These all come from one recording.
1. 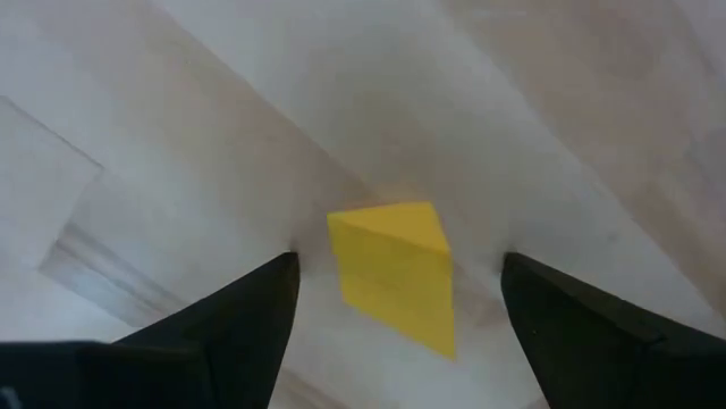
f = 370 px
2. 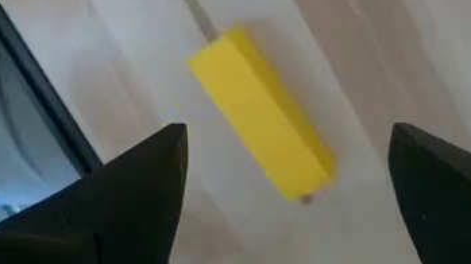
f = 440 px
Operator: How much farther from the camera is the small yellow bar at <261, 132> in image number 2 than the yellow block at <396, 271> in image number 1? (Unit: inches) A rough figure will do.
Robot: 3 inches
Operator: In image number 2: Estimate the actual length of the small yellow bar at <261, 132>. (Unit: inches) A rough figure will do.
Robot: approx. 3 inches
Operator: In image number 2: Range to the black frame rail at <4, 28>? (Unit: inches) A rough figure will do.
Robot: approx. 9 inches
